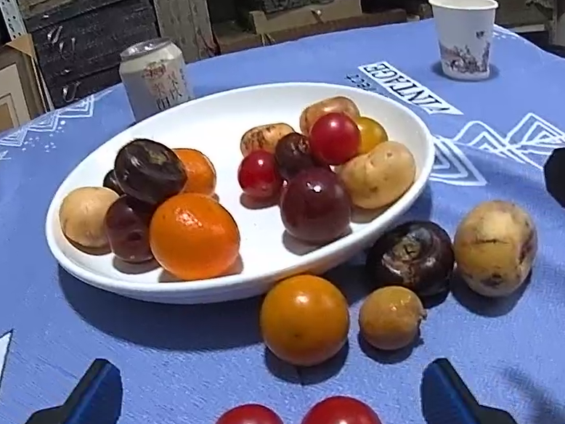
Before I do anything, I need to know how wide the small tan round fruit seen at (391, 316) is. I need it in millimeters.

28

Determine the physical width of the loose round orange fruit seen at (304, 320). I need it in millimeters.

37

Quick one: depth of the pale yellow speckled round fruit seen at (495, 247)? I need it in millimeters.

179

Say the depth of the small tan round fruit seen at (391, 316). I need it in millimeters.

178

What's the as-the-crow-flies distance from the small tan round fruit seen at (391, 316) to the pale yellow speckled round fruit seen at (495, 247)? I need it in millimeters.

57

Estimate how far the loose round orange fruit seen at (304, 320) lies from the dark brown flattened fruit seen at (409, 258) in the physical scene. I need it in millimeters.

67

